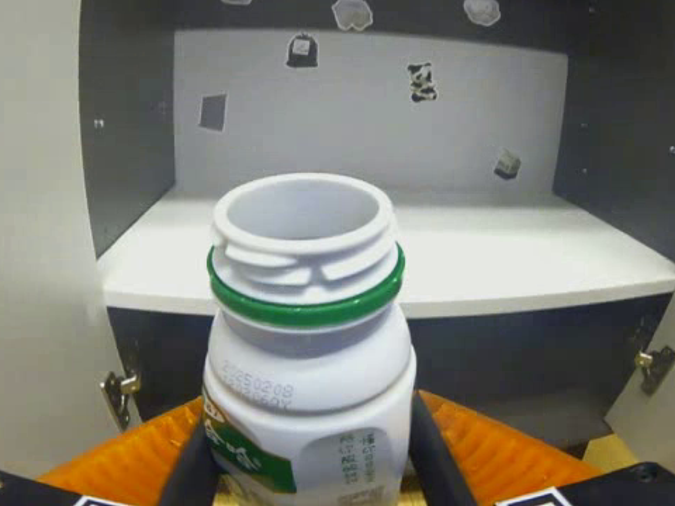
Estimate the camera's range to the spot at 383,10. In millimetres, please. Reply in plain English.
Maybe 442mm.
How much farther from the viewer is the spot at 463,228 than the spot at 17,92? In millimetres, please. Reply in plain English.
By about 268mm.
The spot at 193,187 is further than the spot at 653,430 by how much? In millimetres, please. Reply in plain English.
Roughly 199mm farther from the camera.
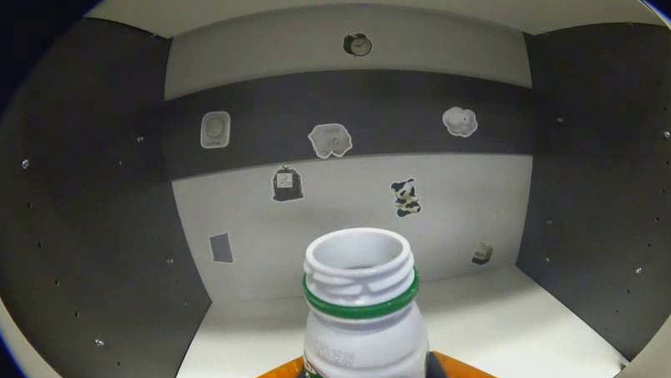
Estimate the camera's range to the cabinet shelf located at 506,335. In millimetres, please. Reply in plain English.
Maybe 208mm.
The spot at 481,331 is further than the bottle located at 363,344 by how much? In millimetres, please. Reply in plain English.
Roughly 163mm farther from the camera.
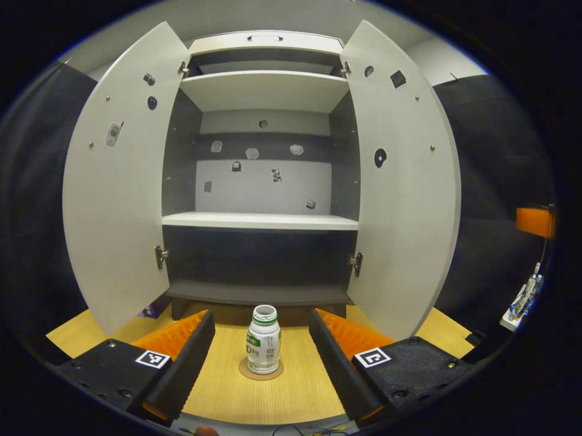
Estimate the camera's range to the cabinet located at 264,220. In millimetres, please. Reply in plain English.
Maybe 437mm.
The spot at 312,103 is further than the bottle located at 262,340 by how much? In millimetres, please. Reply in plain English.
Roughly 345mm farther from the camera.
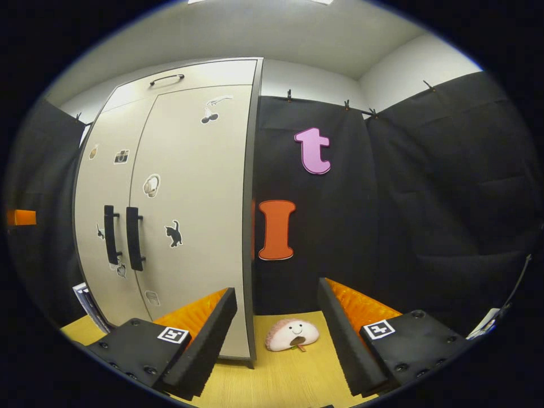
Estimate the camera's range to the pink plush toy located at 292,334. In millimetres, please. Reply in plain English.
Maybe 509mm.
